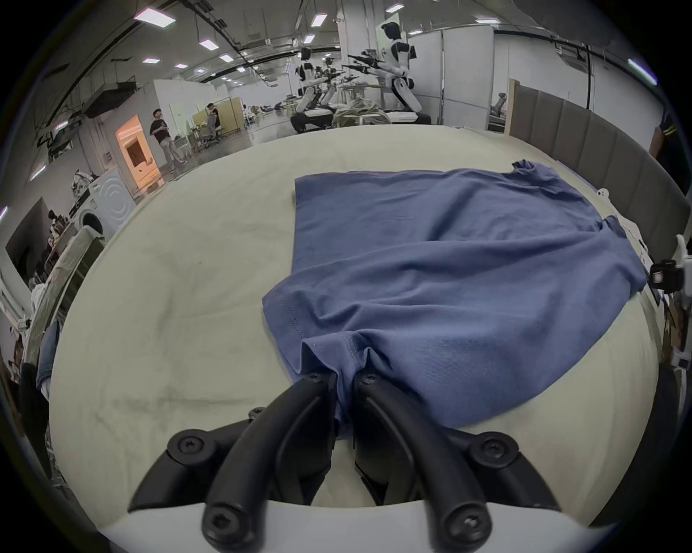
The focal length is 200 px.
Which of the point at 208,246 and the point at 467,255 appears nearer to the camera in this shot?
the point at 467,255

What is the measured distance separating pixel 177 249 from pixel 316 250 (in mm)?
252

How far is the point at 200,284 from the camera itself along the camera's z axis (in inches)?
8.17

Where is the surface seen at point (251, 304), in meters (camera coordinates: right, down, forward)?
(-0.093, 0.026, 0.185)

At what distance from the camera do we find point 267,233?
0.26 meters

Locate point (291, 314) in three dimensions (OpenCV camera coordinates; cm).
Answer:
(-4.4, 3.0, 16.0)

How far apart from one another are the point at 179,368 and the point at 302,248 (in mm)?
178

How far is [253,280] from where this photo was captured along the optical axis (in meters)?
0.21

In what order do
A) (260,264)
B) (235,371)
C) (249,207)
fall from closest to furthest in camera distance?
(235,371)
(260,264)
(249,207)

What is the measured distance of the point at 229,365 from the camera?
0.471 ft

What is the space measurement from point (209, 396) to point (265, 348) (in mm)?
66

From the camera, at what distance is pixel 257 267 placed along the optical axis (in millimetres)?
220

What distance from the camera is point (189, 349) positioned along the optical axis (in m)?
0.15

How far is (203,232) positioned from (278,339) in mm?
260

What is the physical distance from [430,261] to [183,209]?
519 millimetres

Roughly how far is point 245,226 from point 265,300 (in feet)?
0.53

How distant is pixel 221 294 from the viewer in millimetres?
196

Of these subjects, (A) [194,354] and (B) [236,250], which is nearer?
(A) [194,354]

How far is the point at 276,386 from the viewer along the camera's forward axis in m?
0.13

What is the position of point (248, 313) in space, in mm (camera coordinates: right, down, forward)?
(-92, 34, 178)

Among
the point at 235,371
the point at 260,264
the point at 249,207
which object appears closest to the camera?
the point at 235,371

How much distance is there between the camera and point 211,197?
385 millimetres

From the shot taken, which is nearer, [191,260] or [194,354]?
[194,354]
